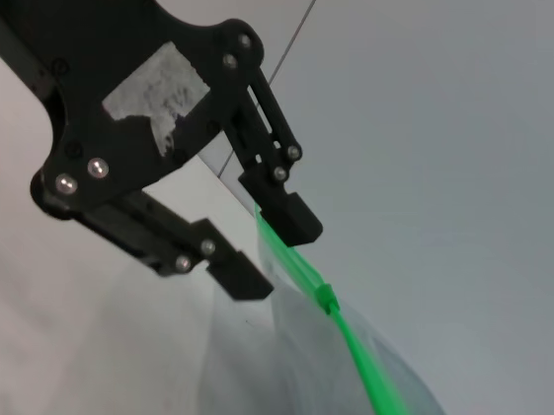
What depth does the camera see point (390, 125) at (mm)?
497 mm or so.

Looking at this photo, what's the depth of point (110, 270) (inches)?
Maybe 14.9 in.

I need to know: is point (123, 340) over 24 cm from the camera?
Yep.

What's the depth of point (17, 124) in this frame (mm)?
About 453 mm from the camera.

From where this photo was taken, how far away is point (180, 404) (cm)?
Depth: 32.6 cm.

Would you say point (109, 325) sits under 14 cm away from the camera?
Nope.

